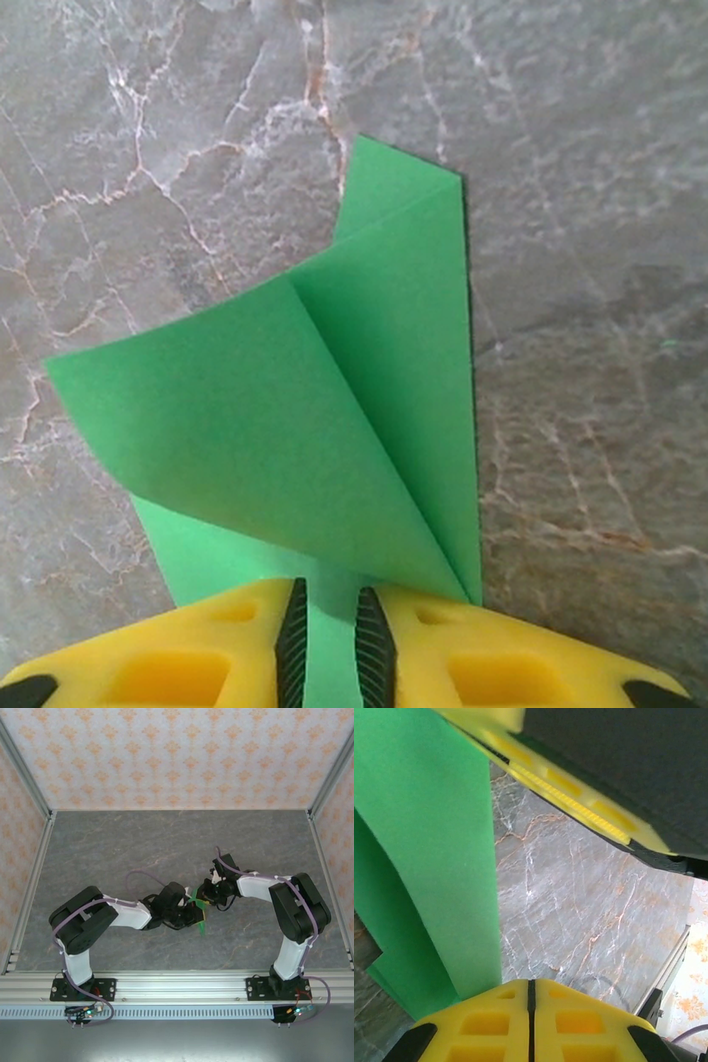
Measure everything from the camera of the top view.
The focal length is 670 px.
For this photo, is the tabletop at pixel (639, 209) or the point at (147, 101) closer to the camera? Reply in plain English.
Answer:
Weighing the tabletop at pixel (639, 209) against the point at (147, 101) for camera distance, the nearer is the tabletop at pixel (639, 209).
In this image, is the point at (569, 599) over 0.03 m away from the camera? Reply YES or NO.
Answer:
YES
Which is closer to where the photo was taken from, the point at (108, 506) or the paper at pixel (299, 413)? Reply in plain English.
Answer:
Of the point at (108, 506) and the paper at pixel (299, 413), the camera is closer to the paper at pixel (299, 413).
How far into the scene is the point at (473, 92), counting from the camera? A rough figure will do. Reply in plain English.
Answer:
In this image, the depth of the point at (473, 92) is roughly 0.06 m.
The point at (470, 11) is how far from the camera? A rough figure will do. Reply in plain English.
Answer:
In camera coordinates, the point at (470, 11) has a depth of 0.06 m.
